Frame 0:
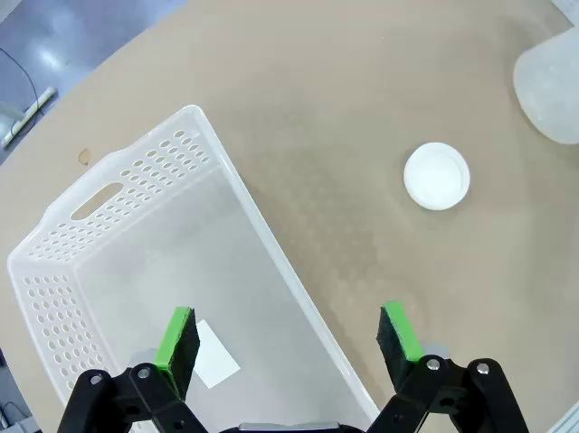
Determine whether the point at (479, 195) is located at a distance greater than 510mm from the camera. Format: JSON {"value": false}
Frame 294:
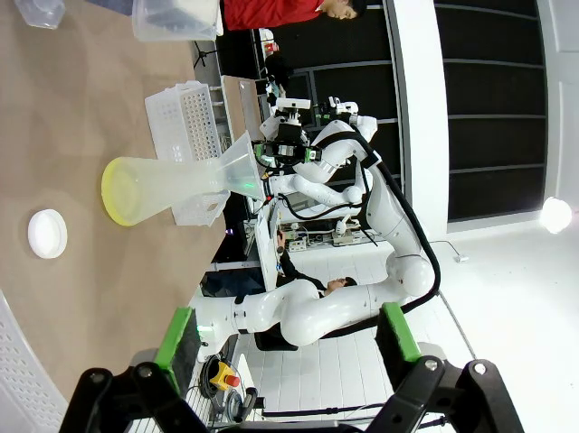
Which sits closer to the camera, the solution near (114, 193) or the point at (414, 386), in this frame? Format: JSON {"value": "point at (414, 386)"}
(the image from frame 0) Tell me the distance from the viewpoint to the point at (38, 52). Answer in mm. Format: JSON {"value_mm": 1430}
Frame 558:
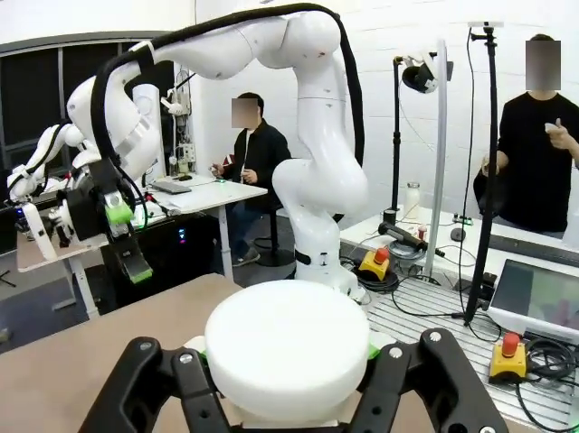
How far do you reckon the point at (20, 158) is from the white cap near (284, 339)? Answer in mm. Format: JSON {"value_mm": 4664}
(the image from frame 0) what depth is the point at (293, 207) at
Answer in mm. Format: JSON {"value_mm": 256}
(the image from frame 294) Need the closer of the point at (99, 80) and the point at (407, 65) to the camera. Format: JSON {"value": "point at (99, 80)"}
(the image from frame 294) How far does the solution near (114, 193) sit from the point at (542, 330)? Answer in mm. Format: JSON {"value_mm": 4115}
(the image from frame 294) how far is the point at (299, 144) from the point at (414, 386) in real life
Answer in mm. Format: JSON {"value_mm": 638}
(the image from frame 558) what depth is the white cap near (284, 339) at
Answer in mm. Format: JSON {"value_mm": 101}
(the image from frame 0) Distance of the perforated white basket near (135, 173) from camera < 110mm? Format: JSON {"value": false}
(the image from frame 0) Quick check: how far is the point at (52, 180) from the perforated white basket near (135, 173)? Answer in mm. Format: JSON {"value_mm": 163}
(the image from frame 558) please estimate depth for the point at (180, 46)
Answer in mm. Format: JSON {"value_mm": 457}
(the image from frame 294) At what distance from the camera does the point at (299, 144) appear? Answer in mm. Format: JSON {"value_mm": 687}
